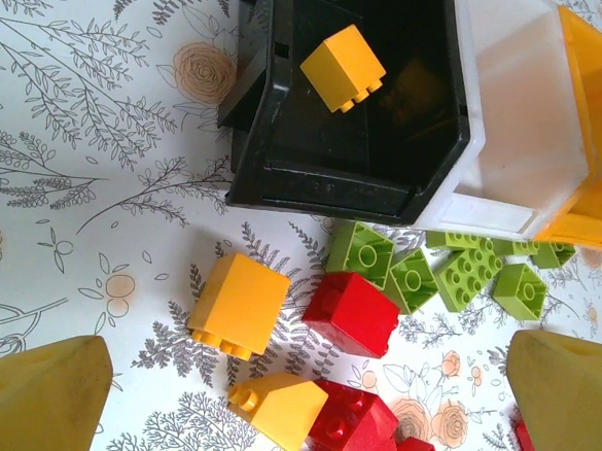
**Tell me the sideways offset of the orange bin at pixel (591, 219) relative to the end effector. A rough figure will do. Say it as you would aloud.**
Right: twenty-four centimetres.

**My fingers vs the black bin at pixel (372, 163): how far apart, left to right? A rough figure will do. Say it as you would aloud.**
Right: five centimetres.

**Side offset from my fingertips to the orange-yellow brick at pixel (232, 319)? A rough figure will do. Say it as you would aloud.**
Left: three centimetres.

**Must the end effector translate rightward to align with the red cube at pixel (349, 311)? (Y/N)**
Y.

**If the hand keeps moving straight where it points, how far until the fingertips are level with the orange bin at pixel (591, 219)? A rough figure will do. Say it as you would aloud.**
Twenty-two centimetres.

